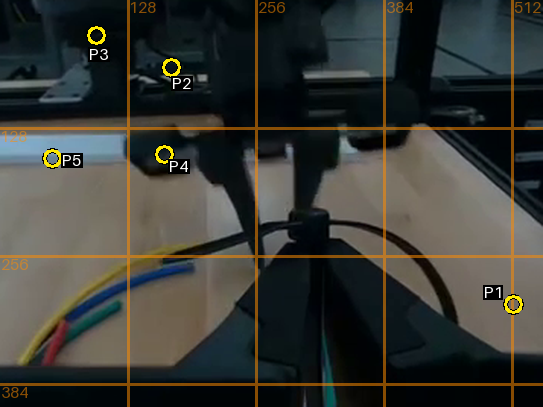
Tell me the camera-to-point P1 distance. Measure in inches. approx. 11.5 inches
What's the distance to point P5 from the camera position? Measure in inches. approx. 18.0 inches
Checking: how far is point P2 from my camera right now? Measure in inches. approx. 24.4 inches
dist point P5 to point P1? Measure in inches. approx. 15.6 inches
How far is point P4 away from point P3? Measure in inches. approx. 11.2 inches
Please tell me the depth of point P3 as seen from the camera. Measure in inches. approx. 20.6 inches
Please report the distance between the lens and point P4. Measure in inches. approx. 12.5 inches
